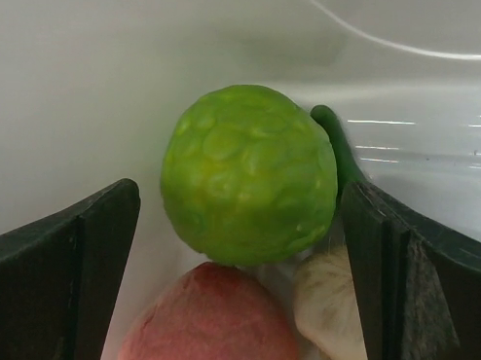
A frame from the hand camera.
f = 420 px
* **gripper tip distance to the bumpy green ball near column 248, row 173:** 0.7cm
